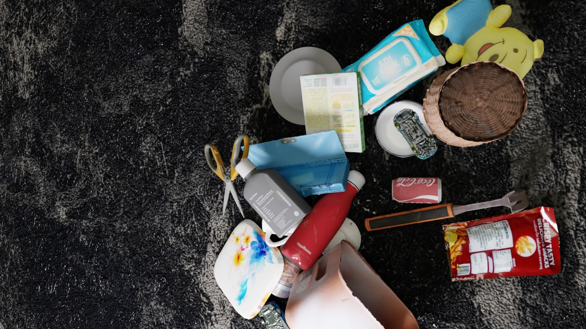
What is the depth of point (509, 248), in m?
0.794
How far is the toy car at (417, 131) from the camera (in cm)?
81.7
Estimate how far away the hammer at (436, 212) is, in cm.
84.0
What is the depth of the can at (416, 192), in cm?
87.4
